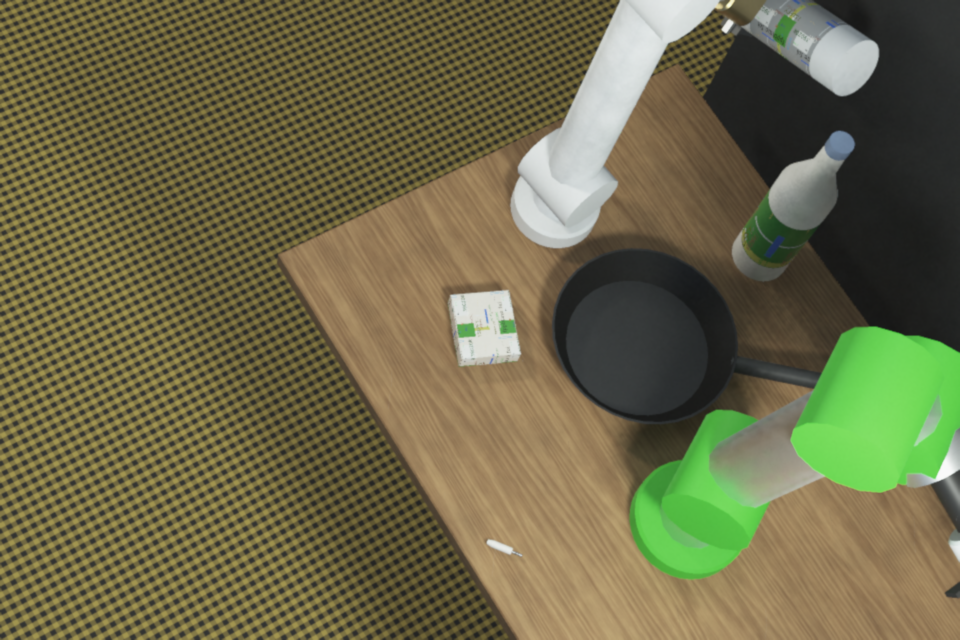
The depth of the pan located at (x=652, y=338) is 2.1 metres.
The depth of the point at (x=635, y=349) is 2.1 metres.
Relative to the camera, the point at (x=921, y=604) sits at a depth of 2.0 metres.
